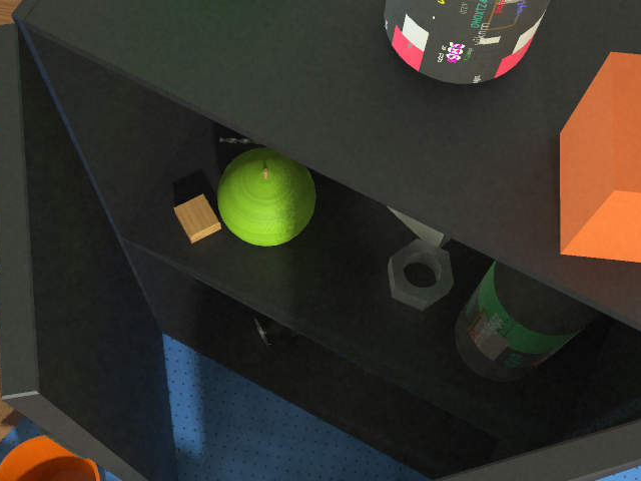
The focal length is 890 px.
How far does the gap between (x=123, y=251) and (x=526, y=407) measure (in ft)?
0.978

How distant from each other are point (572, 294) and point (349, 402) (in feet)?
1.658

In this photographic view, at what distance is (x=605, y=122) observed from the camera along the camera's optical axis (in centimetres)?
30.7

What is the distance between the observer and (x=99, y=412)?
1.436ft

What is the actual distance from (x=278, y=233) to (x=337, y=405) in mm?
301

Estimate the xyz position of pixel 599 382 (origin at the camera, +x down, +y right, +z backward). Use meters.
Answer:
(0.087, 0.171, -0.553)

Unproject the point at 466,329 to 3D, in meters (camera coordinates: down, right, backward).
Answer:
(0.055, 0.090, -0.558)

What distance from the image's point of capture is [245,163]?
1.867ft

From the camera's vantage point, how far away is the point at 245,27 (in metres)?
0.377

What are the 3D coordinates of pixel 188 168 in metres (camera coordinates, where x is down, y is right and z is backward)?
(-0.051, -0.093, -0.628)

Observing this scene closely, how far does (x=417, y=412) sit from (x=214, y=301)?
21.8 cm

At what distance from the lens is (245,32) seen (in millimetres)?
376

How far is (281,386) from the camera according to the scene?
0.829 m

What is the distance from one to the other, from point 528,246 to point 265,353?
20.53 inches

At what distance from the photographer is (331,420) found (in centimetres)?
82.0

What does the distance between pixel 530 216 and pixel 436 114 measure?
0.185 feet

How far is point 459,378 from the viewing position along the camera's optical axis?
0.583 meters

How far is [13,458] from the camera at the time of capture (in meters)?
0.712
